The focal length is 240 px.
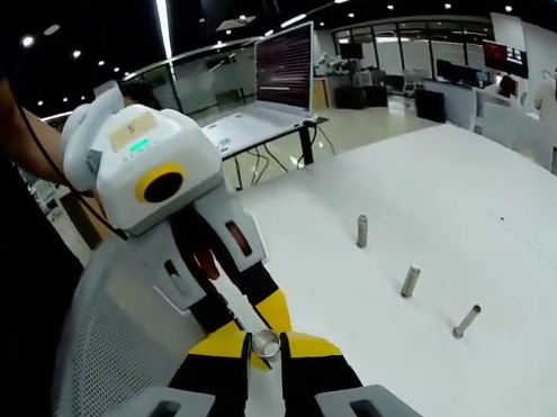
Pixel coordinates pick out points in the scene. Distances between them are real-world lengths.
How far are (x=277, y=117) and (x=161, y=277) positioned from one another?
1.823 ft

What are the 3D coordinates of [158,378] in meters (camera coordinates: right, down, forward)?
(-0.138, 0.196, 0.198)

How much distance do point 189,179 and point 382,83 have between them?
5.612m

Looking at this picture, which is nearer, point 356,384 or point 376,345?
point 356,384

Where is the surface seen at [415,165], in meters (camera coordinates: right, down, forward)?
(0.379, -0.124, 0.574)

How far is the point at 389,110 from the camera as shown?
430.4cm

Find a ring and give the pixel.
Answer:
(266, 344)

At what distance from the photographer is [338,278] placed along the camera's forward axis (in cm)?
32.8

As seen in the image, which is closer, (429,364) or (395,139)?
(429,364)

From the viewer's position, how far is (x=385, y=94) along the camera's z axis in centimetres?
428.2

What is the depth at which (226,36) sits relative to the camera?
4.755 meters

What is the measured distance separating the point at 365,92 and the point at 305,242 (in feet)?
16.464

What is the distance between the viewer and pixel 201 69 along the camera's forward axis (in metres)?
5.025

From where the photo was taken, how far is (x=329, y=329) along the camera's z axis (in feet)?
0.861

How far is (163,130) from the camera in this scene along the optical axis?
9.6cm

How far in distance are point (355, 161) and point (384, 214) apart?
0.259m

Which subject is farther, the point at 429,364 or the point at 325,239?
the point at 325,239

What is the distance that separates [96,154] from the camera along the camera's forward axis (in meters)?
0.093
